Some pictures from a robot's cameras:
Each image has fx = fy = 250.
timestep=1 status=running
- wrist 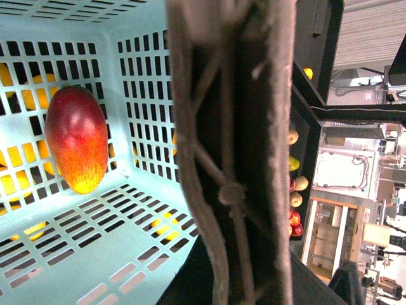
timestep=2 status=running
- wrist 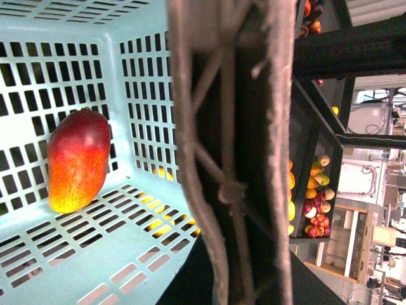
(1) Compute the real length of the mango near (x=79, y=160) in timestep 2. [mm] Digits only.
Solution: 109
